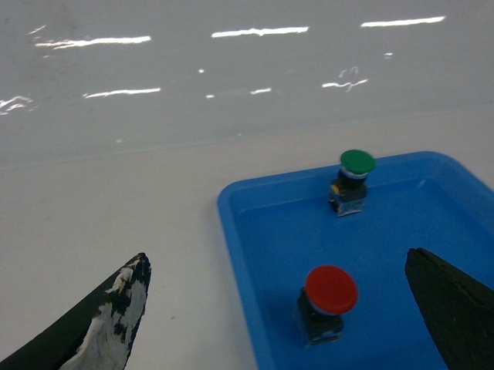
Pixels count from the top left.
Side to side, the width of the red cap is about 0.037 m.
A gripper closing on the green button needs an opening of about 0.037 m.
